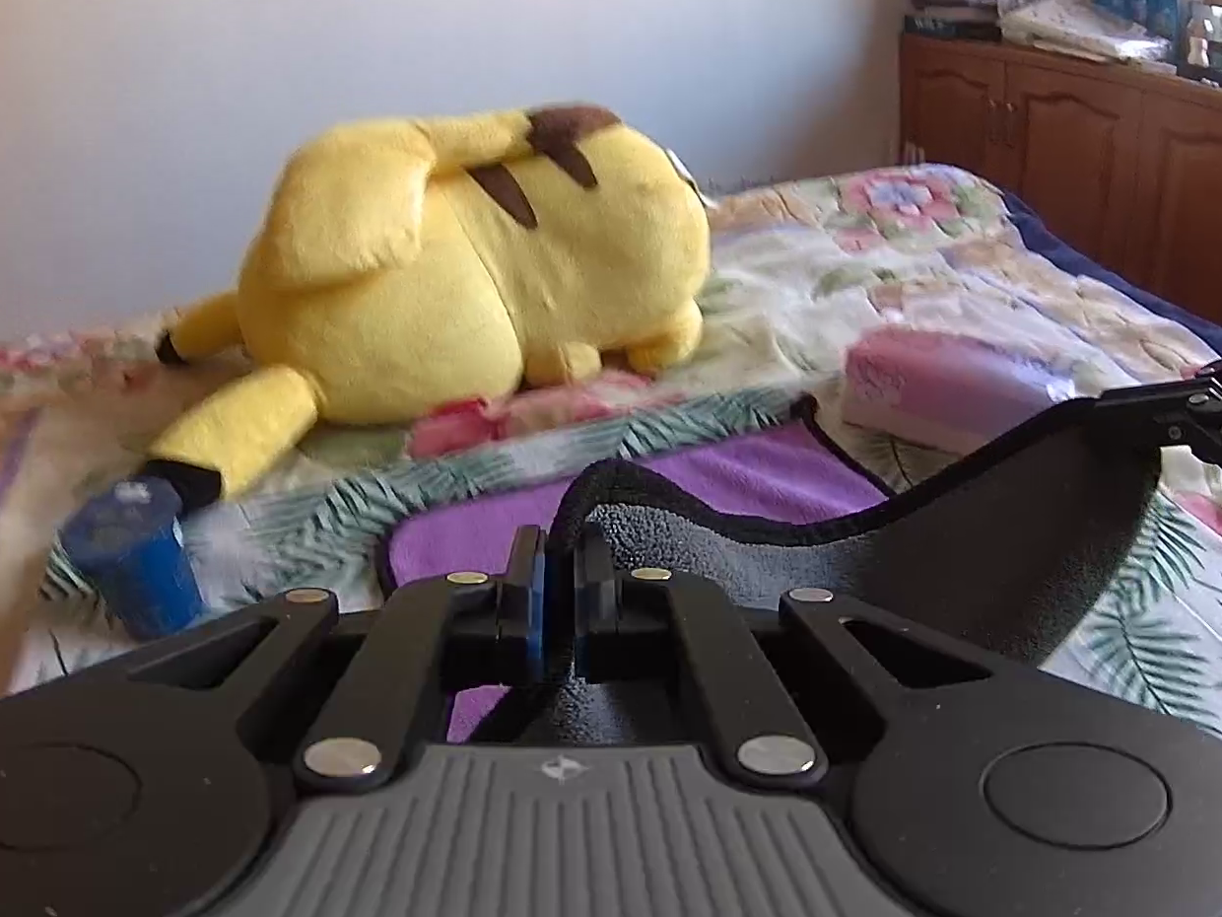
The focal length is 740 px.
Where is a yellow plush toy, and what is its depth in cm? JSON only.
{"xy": [423, 264], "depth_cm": 51.7}
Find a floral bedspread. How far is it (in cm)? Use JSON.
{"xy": [784, 282], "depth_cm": 75.0}
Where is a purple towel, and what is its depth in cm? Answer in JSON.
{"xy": [780, 473], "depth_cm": 42.1}
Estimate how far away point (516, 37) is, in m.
1.441
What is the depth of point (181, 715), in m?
0.062
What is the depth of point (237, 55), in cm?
129.3
